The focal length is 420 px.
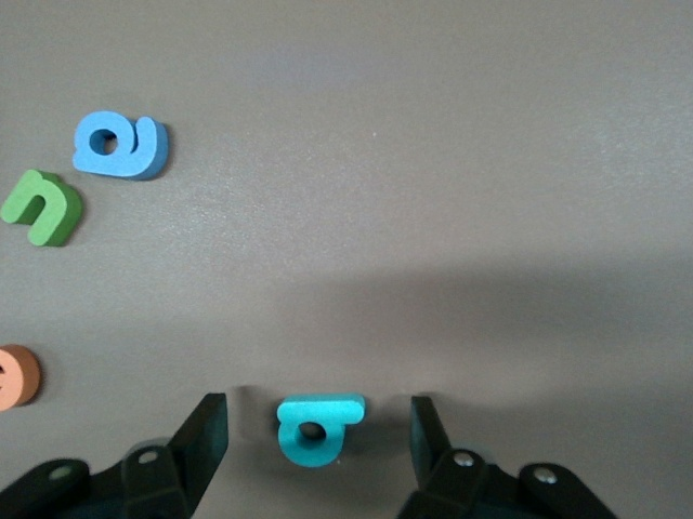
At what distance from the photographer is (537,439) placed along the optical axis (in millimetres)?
153

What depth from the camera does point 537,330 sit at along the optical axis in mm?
152

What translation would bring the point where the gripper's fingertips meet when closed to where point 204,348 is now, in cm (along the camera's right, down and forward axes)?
(-4.6, -2.5, 0.0)

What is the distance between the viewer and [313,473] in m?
0.161

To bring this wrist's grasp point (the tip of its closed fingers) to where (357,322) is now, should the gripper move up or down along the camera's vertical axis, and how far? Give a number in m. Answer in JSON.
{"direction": "up", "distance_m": 0.037}

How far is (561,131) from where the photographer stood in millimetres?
150

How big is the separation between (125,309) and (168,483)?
0.088m

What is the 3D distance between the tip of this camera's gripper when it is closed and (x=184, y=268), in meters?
0.078

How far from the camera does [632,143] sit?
0.148 metres

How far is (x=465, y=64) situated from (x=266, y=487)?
0.583 ft

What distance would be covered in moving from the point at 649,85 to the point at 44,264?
240mm

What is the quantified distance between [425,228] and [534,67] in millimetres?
70

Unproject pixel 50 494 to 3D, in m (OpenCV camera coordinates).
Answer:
(-0.069, 0.054, 0.096)

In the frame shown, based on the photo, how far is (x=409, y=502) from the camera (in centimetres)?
8.9

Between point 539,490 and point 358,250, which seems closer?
point 539,490

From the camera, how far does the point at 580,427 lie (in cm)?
15.1

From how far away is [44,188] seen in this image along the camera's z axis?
0.525 ft

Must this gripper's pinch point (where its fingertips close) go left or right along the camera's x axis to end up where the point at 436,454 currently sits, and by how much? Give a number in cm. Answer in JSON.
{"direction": "right", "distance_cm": 3.5}

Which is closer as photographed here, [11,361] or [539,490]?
[539,490]

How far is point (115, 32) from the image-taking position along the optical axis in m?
0.165

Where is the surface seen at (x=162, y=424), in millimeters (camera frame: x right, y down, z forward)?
(-75, 65, 167)

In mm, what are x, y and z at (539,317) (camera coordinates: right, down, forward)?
(69, 20, 152)

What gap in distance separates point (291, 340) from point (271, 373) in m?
0.016

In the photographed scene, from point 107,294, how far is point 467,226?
0.144 m
